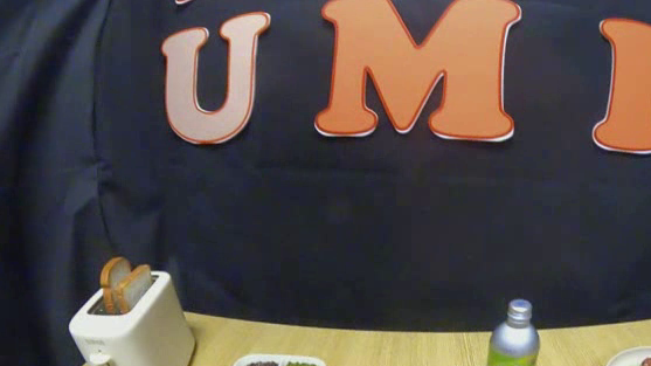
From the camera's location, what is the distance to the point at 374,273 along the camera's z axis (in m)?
0.741

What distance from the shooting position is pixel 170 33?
0.786 meters

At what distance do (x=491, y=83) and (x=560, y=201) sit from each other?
0.905ft

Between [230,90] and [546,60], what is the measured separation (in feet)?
1.951

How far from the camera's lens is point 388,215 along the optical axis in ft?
2.307

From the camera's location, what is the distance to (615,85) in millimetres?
508

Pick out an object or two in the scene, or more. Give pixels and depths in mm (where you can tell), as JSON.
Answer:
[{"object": "green soda bottle", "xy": [510, 361], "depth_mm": 337}, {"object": "white toaster", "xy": [130, 344]}]

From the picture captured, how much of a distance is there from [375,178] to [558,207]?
34.2 centimetres

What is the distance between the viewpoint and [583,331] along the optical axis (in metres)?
0.511

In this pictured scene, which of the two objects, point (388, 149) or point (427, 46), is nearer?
point (427, 46)

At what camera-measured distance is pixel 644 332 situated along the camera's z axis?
450mm

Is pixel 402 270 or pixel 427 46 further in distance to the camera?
pixel 402 270

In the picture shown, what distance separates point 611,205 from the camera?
0.557 meters

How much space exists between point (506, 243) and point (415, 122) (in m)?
0.308

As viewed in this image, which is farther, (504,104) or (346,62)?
(346,62)

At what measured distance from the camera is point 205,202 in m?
0.842

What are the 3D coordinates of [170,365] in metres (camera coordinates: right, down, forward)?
(-0.263, 0.290, 0.489)

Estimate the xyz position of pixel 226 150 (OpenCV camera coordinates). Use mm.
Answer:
(-212, -81, 788)
